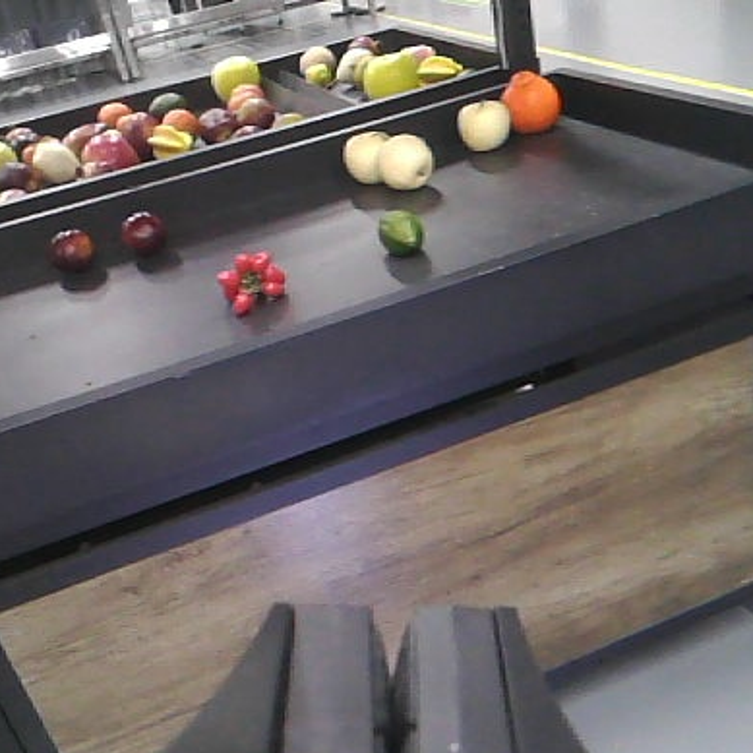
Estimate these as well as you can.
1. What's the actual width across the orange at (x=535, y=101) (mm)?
79 mm
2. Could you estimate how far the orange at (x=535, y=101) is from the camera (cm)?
151.9 cm
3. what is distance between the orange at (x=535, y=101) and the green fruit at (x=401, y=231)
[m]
0.490 m
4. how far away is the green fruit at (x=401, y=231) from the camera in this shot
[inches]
46.2 in
